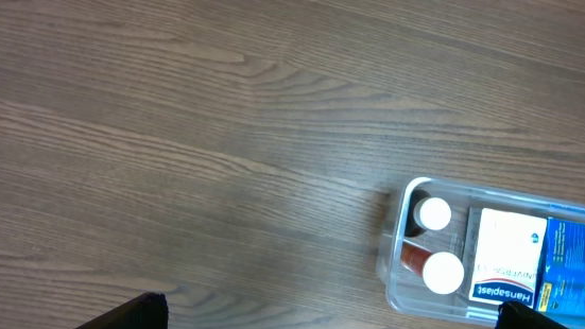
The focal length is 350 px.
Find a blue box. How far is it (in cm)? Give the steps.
Pixel: (575, 245)
Opposite edges: (564, 315), (579, 222)
Size in pixels = sqrt((579 - 564)^2 + (315 - 222)^2) = 94 px
True size ≈ 11.0 cm
Distance = focal length * true size / size in pixels = 350 * 11.0 / 94 = 41.0 cm
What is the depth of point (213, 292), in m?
0.40
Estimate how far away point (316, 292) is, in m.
0.41
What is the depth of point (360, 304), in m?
0.42
